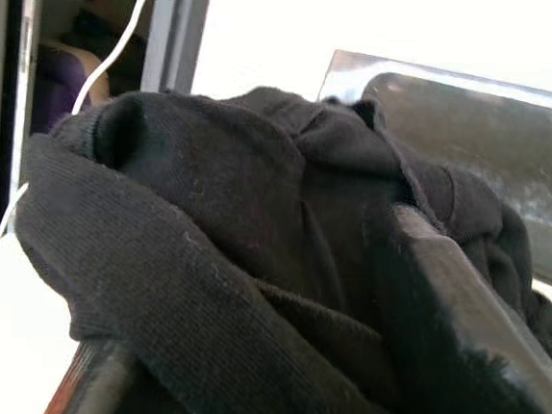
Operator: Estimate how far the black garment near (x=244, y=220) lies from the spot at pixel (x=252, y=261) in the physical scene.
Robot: 0.3 inches
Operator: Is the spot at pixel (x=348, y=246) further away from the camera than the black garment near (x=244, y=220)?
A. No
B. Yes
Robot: B
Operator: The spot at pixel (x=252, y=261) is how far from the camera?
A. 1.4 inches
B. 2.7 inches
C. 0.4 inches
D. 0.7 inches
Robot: B
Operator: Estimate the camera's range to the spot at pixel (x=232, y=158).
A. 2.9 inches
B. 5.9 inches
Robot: A
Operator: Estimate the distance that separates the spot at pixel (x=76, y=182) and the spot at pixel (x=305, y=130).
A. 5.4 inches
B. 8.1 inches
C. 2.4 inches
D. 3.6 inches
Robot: C
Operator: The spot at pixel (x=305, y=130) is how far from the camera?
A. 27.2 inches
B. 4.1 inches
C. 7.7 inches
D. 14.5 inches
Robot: B
